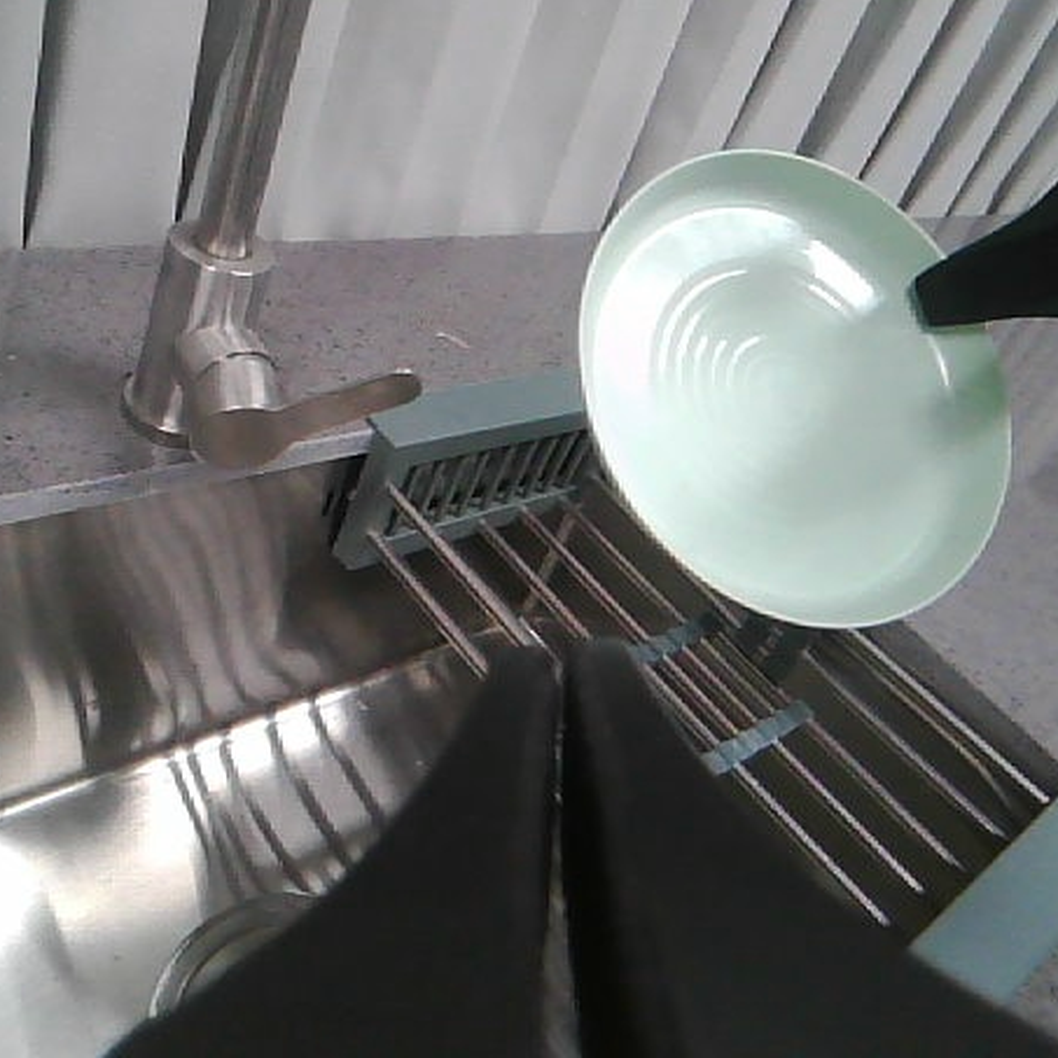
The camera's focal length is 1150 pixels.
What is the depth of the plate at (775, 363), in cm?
41.0
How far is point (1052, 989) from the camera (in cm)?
45.4
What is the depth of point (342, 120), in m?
0.671
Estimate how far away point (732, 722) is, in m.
0.629
